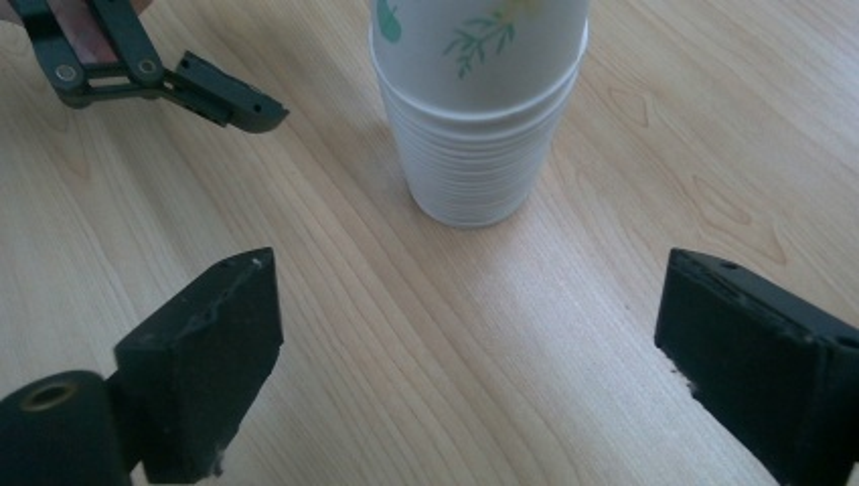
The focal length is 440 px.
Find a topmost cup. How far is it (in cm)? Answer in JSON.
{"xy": [473, 55], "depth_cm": 11.7}
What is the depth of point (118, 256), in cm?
25.2
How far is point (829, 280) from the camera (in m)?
0.218
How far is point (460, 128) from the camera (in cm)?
14.4
